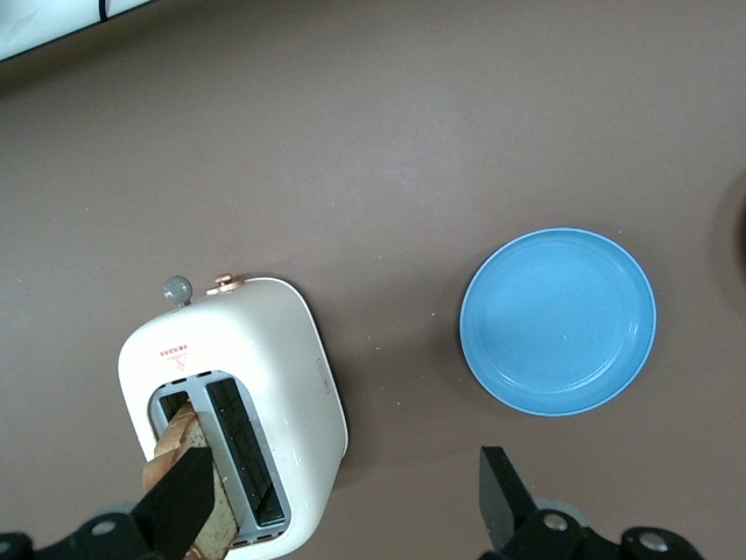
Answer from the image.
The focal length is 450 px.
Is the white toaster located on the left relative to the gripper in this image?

Yes.

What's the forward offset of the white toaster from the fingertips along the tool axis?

~186 mm.

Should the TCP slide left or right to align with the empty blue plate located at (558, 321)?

Right.

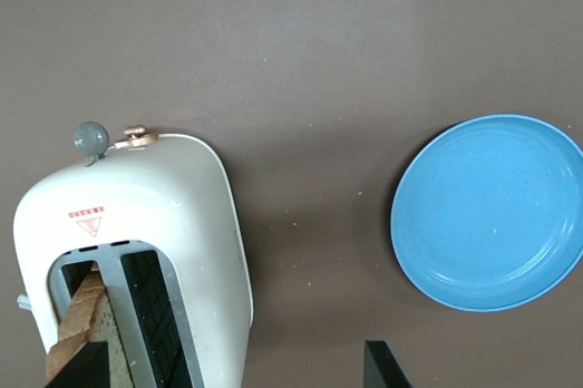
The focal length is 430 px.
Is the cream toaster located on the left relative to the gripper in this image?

Yes.

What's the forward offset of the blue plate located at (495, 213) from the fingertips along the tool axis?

~270 mm.

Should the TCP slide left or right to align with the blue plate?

Right.

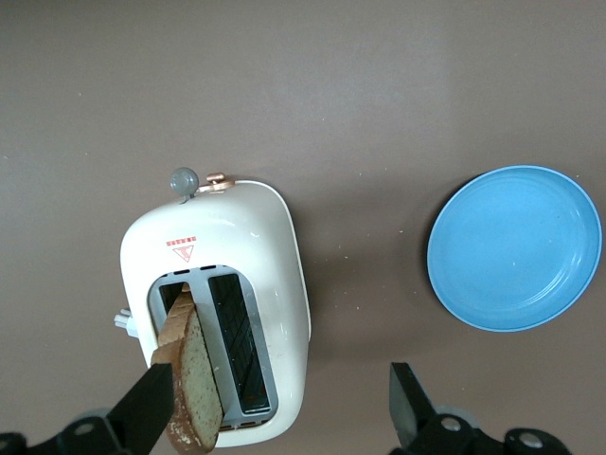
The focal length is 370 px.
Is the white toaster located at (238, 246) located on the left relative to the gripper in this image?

Yes.

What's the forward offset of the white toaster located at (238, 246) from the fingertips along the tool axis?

~122 mm.

